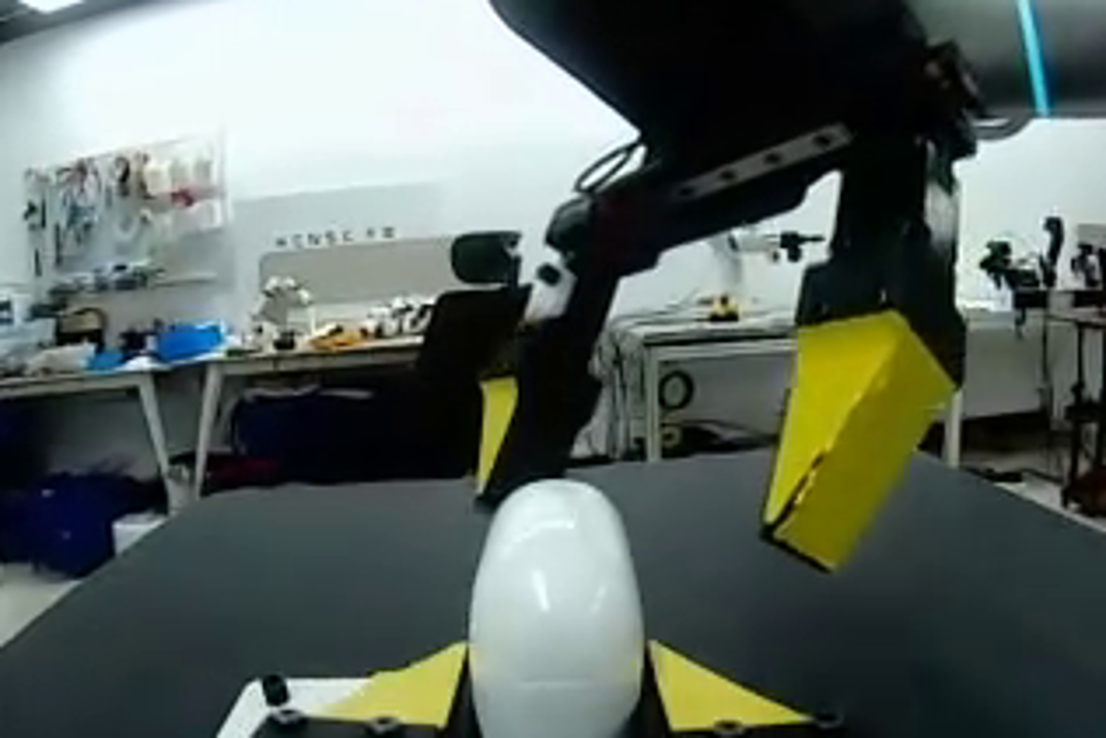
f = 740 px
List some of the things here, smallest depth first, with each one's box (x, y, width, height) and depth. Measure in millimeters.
blue storage bin: [35, 476, 98, 101]; 2239 mm
blue storage bin: [154, 322, 70, 42]; 2559 mm

